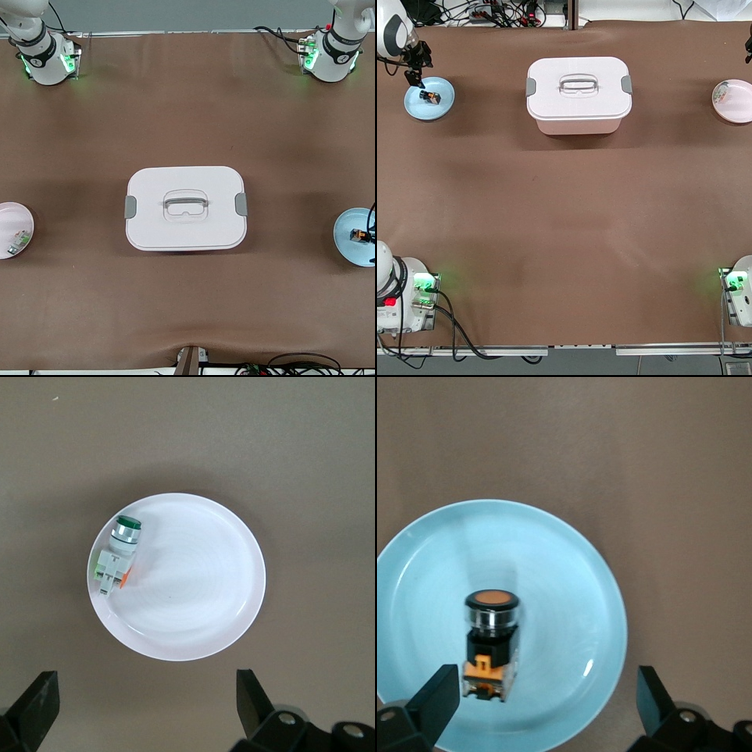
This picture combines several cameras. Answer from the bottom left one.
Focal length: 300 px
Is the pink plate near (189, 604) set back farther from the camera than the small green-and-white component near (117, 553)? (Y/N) Y
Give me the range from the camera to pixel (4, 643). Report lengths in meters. 0.355 m
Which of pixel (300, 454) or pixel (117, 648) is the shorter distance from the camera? Pixel (300, 454)
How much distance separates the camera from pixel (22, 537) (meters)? 0.316 m
